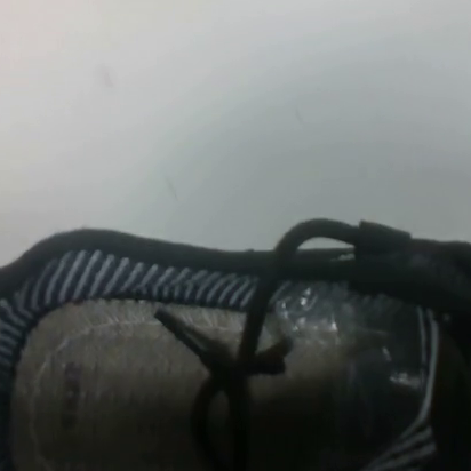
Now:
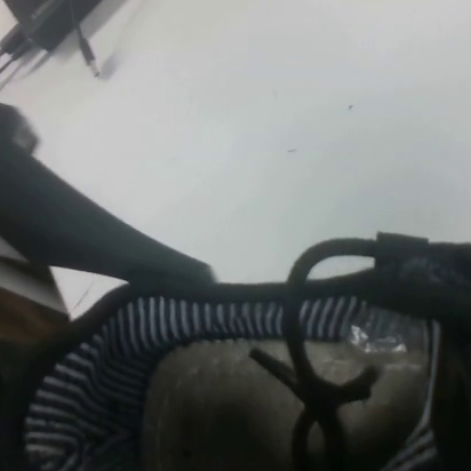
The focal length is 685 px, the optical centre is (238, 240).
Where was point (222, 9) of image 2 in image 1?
out of view
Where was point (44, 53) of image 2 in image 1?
out of view
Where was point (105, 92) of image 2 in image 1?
out of view
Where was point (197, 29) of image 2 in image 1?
out of view
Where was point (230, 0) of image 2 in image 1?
out of view
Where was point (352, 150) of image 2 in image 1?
out of view
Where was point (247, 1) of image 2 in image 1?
out of view
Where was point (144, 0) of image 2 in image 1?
out of view
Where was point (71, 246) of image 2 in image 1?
moved
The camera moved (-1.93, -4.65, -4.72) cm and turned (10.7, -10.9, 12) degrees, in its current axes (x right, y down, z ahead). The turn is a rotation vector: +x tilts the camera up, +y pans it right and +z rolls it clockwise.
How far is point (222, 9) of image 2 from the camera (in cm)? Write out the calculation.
Same point in image 1: out of view, so can't triangulate
Depth by eye ≈ 61.9 cm
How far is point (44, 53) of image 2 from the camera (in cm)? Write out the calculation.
Same point in image 1: out of view, so can't triangulate
Depth by eye ≈ 73.5 cm
